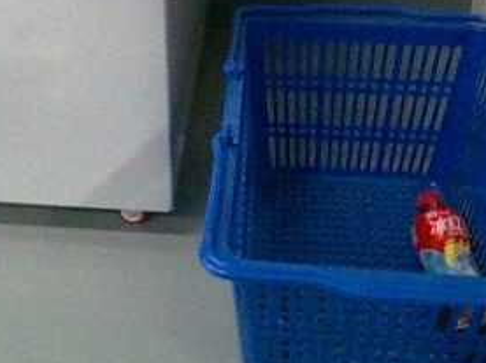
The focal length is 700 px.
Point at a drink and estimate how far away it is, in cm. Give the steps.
Location: (443, 234)
Endpoints: (414, 246), (468, 228)
Size in pixels = sqrt((468 - 414)^2 + (246 - 228)^2) = 57 px
Real size: about 6.2 cm
Depth = focal length * real size / size in pixels = 700 * 6.2 / 57 = 76.1 cm
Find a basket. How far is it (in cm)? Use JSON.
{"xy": [399, 355], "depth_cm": 59.7}
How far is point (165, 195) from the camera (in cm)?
83.4
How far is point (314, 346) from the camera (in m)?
0.599
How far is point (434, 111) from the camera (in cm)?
90.1
